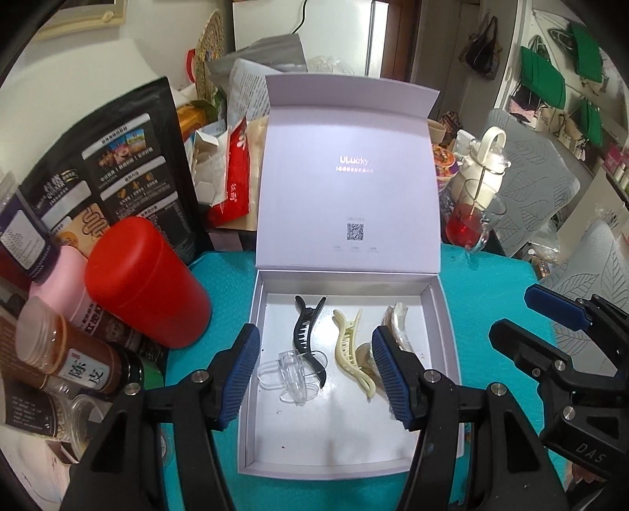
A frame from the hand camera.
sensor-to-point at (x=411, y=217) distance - 0.27m
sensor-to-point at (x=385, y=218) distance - 0.27m
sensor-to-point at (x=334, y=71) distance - 0.43m
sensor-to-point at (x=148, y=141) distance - 0.19m
